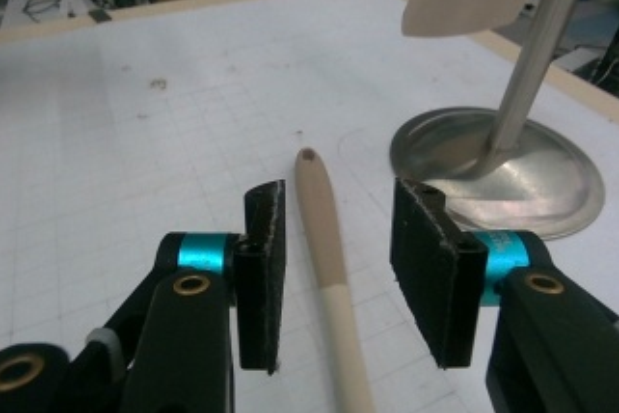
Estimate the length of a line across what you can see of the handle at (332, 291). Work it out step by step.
Physical size ~ 1.6 cm
Endpoints: (320, 294), (350, 288)
Size in pixels = sqrt((350 - 320)**2 + (294 - 288)**2) = 31 px
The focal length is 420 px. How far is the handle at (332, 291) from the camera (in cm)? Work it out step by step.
Depth = focal length * physical size / size in pixels = 420 * 1.6 / 31 = 21.7 cm
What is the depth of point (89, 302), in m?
0.227
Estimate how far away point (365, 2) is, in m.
0.545
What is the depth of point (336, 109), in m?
0.362
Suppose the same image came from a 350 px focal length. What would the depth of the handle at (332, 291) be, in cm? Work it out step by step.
Depth = focal length * physical size / size in pixels = 350 * 1.6 / 31 = 18.1 cm
